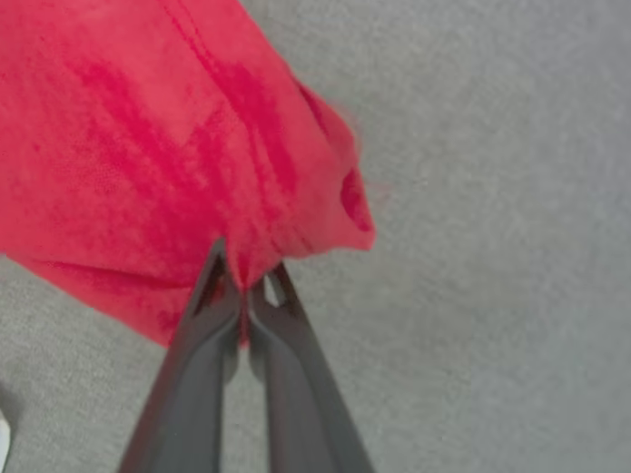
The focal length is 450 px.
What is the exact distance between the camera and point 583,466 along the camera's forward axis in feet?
0.824

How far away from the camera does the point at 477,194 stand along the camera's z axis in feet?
0.684

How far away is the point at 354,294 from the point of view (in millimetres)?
198

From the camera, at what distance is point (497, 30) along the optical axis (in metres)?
0.203

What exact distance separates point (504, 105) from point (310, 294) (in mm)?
118

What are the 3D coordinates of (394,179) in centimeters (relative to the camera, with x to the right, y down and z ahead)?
(3.2, -2.5, 19.5)

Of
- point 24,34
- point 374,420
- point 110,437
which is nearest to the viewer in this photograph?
point 24,34

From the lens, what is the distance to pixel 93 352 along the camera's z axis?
0.559 feet

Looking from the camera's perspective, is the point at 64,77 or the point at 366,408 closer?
the point at 64,77

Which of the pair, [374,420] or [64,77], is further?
[374,420]

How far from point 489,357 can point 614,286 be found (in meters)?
0.072

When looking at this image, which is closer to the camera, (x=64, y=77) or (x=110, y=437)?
(x=64, y=77)

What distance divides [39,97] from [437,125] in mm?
162

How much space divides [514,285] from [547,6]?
0.125 meters

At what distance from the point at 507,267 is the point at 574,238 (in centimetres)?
3.7

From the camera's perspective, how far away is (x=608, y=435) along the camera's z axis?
0.253 metres

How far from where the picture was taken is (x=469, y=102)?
20.2 centimetres

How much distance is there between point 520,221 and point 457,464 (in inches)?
4.70

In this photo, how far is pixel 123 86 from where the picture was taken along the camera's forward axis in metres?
0.152

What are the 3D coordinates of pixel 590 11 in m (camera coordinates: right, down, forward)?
(0.124, -0.103, 0.218)

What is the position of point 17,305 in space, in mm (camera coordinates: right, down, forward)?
(-118, 28, 159)

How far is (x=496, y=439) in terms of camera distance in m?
0.232

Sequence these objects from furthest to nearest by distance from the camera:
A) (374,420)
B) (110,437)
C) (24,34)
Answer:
1. (374,420)
2. (110,437)
3. (24,34)
